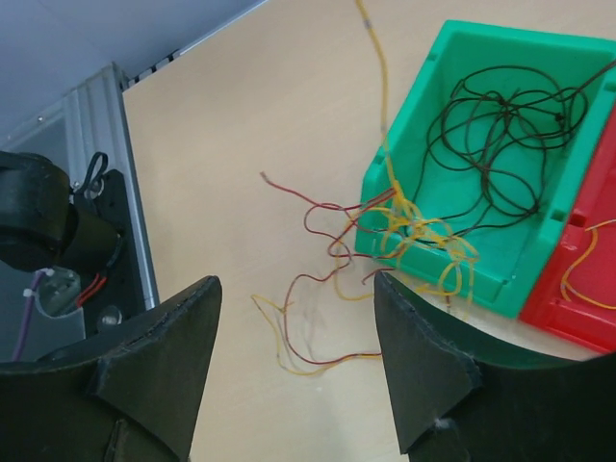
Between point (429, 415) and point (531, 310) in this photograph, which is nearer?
point (429, 415)

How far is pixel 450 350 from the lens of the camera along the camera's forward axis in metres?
0.075

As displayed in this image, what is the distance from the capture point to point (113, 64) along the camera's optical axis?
1.773ft

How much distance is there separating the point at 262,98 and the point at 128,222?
0.204 m

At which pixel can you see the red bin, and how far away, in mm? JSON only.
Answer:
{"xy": [568, 313], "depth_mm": 227}

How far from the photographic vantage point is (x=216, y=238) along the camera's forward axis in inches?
15.21

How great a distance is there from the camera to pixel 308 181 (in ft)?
1.218

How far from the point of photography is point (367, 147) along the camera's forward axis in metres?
0.361

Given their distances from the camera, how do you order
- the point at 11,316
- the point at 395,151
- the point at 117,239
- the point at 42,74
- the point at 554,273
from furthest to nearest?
the point at 42,74
the point at 11,316
the point at 117,239
the point at 395,151
the point at 554,273

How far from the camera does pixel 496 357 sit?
2.73 inches

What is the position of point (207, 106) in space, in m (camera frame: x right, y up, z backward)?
(-0.123, 0.153, -0.455)

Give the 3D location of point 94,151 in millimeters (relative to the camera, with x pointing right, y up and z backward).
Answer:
(-280, 107, -490)

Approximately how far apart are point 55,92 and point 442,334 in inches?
25.83

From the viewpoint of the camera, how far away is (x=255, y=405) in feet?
1.038

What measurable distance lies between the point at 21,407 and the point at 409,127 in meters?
0.269

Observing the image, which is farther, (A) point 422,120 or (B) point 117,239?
(B) point 117,239

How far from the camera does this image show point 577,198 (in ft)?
0.700

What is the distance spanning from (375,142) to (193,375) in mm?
294
